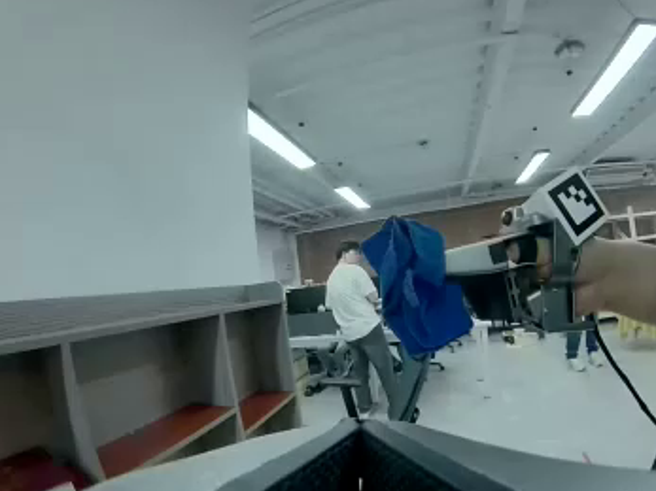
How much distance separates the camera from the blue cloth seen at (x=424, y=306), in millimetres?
Roughly 255 mm.

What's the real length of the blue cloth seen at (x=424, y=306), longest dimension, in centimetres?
I make the blue cloth seen at (x=424, y=306) about 13.0 cm.

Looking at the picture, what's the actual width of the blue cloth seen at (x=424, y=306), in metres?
Around 0.059 m across.

